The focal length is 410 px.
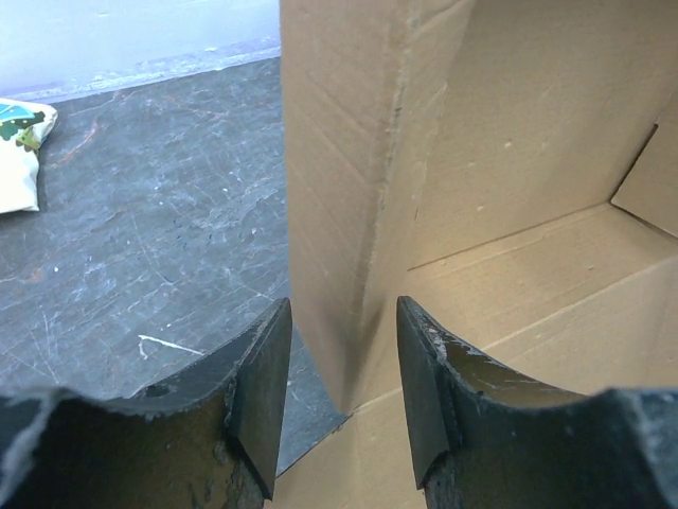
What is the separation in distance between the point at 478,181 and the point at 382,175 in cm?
11.4

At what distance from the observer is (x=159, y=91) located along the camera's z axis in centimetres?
56.2

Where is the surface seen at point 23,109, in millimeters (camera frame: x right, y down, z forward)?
(-373, -167, 474)

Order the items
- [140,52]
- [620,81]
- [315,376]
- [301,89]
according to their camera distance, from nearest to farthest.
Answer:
[301,89], [620,81], [315,376], [140,52]

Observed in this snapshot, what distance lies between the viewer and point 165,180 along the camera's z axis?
482 mm

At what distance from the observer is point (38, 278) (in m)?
0.410

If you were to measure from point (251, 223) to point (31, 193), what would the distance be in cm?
23.6

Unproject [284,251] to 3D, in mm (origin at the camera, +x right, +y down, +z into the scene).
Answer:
(-65, -2, 441)

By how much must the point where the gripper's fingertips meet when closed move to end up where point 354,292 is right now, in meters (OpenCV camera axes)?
(0.006, -0.005, 0.002)

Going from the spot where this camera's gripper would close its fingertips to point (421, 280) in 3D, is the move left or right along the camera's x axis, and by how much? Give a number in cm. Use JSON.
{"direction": "right", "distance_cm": 4.5}

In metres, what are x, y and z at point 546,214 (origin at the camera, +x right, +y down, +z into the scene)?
(0.130, -0.025, 0.267)

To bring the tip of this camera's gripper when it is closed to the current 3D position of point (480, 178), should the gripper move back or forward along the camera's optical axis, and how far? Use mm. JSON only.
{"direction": "forward", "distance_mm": 64}

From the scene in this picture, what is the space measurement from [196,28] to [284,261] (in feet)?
1.168

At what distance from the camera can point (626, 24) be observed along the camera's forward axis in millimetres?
191

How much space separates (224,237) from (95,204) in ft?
0.508

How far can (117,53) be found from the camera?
533 mm

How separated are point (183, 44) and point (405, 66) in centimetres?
56.8

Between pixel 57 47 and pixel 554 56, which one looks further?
pixel 57 47

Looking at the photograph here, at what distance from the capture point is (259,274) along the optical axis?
425 mm

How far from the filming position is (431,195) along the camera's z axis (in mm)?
205

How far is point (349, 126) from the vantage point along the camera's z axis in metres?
0.123

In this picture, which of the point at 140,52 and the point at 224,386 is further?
the point at 140,52

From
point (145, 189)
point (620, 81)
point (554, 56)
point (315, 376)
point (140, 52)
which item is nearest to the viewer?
point (554, 56)

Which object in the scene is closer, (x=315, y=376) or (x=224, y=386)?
(x=224, y=386)

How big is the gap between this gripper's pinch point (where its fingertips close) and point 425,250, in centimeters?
9.6

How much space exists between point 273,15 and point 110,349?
18.89 inches

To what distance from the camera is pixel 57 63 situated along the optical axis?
517 mm
